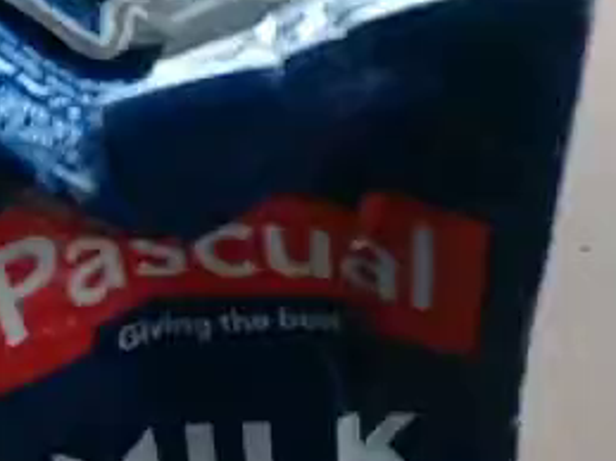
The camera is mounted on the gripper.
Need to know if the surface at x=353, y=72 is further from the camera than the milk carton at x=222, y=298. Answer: no
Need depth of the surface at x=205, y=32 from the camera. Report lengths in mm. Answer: About 85 millimeters from the camera.
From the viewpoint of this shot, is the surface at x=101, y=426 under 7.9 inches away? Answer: yes
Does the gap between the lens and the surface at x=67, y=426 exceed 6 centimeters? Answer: yes
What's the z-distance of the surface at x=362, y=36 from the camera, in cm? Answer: 6.6 centimeters.
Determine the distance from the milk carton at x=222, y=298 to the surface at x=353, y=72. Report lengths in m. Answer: I get 0.036 meters.
